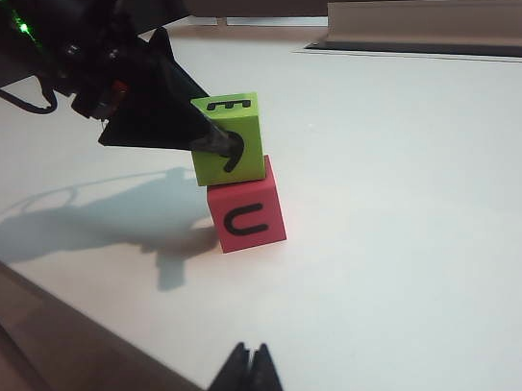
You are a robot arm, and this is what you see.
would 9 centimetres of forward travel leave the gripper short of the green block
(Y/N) Y
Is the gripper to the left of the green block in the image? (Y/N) N
